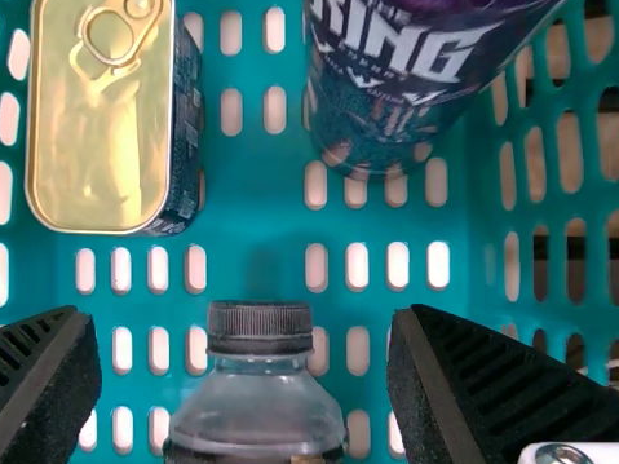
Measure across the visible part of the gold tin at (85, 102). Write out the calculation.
True span ≈ 5.5 cm
Edges: (28, 100), (172, 105)
Span in pixels = sqrt((172 - 28)^2 + (105 - 100)^2) = 144 px
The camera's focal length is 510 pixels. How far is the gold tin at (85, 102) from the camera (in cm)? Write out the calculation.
Distance from the camera = focal length * true span / span in pixels = 510 * 5.5 / 144 = 19.5 cm
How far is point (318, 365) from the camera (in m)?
0.23
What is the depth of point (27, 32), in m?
0.22
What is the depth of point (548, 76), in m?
0.16
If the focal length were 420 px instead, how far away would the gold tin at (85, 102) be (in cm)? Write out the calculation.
Distance from the camera = focal length * true span / span in pixels = 420 * 5.5 / 144 = 16.0 cm
